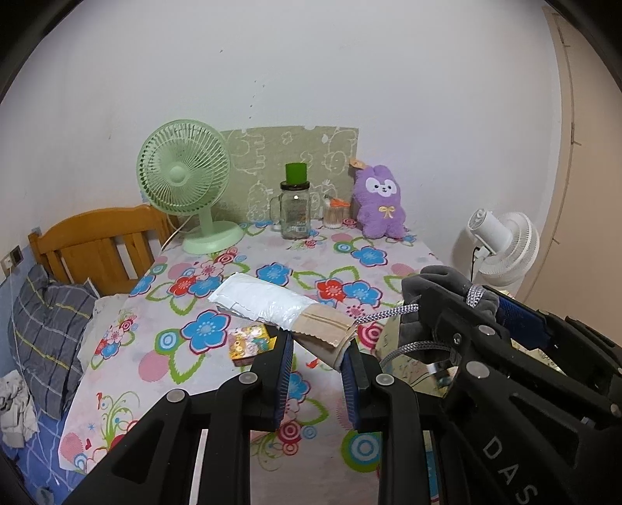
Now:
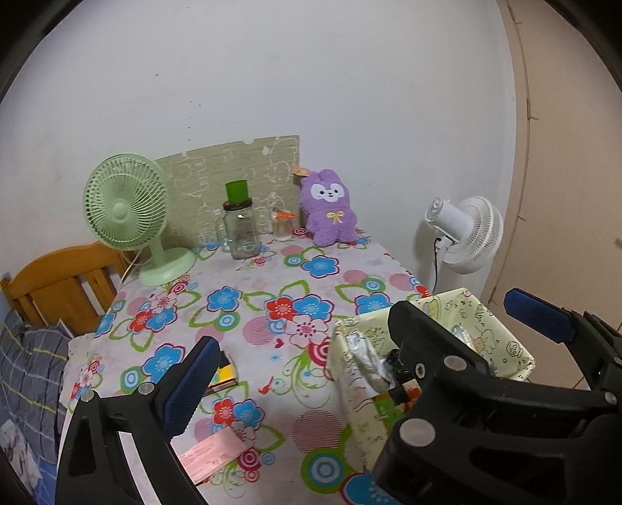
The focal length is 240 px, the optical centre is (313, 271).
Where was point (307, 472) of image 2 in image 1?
[347, 448]
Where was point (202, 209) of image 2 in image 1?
[255, 187]
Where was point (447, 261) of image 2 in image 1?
[483, 271]
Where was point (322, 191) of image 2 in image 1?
[376, 185]
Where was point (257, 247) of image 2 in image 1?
[308, 230]
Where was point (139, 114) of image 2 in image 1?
[200, 87]
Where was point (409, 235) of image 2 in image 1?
[449, 241]
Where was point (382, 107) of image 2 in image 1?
[438, 113]
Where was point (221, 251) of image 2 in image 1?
[270, 230]
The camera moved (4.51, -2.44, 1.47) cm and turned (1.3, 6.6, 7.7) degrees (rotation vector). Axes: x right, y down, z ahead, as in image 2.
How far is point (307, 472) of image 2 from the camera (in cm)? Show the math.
In image 1: (347, 448)
Lens distortion: too large to triangulate
Depth by eye ~ 18.8 cm
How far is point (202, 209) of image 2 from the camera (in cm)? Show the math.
In image 1: (255, 187)
Lens distortion: too large to triangulate
Depth by eye ~ 62.1 cm
